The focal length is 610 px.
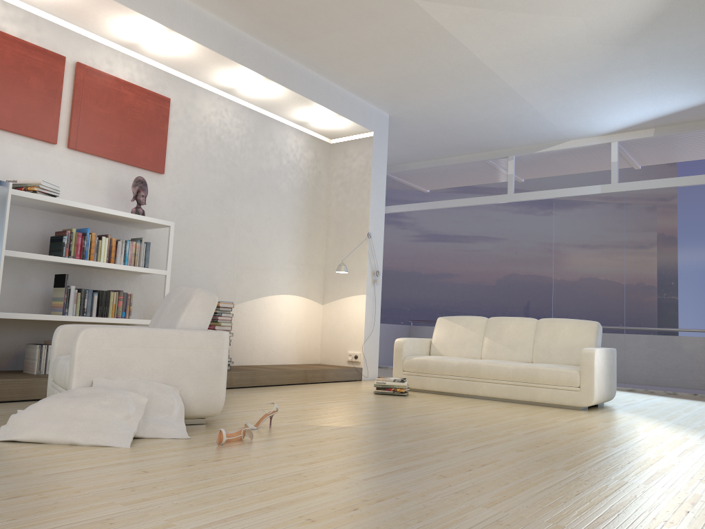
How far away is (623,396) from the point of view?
23.9 feet

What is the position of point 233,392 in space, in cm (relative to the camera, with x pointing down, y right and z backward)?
(119, -111, -567)

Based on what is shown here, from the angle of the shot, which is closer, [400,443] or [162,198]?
[400,443]

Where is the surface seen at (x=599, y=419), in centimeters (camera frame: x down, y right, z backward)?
(126, 202, -500)

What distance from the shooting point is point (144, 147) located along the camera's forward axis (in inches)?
237

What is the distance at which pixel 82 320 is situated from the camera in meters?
5.02

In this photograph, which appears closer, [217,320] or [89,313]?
[89,313]

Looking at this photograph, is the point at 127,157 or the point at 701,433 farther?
the point at 127,157

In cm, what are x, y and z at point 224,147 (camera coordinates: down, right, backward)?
(-133, -144, -690)

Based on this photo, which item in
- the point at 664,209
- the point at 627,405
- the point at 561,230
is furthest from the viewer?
the point at 561,230

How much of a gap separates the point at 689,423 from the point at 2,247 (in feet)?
17.9

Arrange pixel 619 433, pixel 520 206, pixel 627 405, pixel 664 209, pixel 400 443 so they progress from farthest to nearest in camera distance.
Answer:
pixel 520 206, pixel 664 209, pixel 627 405, pixel 619 433, pixel 400 443

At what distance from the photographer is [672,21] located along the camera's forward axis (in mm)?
5599

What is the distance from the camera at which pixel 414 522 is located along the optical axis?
2019 millimetres

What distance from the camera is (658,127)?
328 inches

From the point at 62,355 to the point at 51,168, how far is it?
7.02ft

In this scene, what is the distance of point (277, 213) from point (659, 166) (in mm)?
11850

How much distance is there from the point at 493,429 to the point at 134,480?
8.36ft

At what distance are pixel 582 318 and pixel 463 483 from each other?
6738 millimetres

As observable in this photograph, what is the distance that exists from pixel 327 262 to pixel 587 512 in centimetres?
620

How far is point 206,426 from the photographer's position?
147 inches

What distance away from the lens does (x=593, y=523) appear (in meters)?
2.10

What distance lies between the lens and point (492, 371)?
6064 mm
